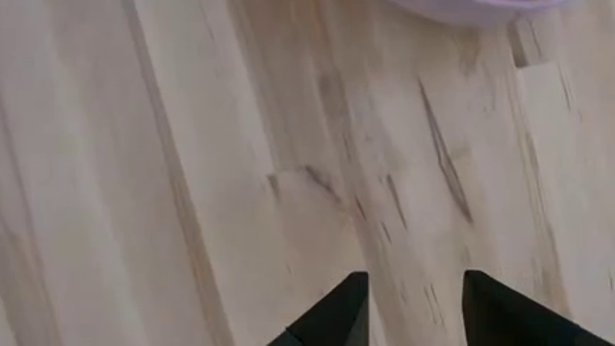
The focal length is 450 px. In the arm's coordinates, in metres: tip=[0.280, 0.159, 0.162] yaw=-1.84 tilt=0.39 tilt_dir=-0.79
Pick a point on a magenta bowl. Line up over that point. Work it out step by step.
Magenta bowl: pixel (451, 4)
Spot straight below the gripper: (332, 234)
Offset right in the image ≈ 0.047 m
Offset up in the image ≈ 0.112 m
Image right, in the arm's axes = (cos(yaw), sin(yaw)) = (cos(-1.84), sin(-1.84)) = (-0.266, -0.964)
Image up, in the arm's axes = (-sin(yaw), cos(yaw)) = (0.964, -0.266)
Move = offset right · image right + offset up · image up = 0.047 · (-0.266, -0.964) + 0.112 · (0.964, -0.266) = (0.095, -0.075) m
New position = tip + move = (0.280, 0.159) + (0.095, -0.075) = (0.375, 0.084) m
Distance to move = √(0.095² + (-0.075)²) = 0.121 m
Lined up before moving (within 0.02 m)? 0.121 ≥ 0.02, so no
